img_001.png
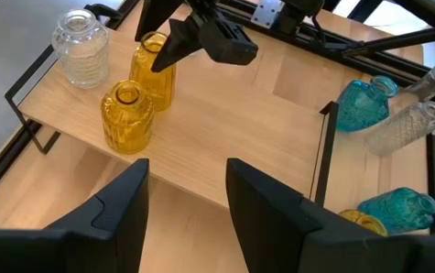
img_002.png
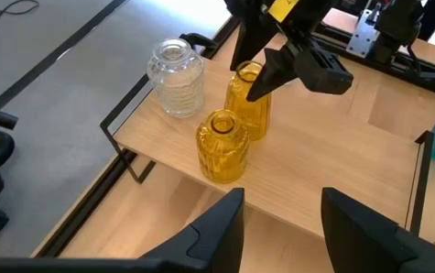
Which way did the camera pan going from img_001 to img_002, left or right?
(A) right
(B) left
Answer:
(B) left
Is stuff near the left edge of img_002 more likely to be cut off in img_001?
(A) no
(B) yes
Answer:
(B) yes
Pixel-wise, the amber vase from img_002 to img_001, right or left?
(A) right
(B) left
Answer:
(B) left
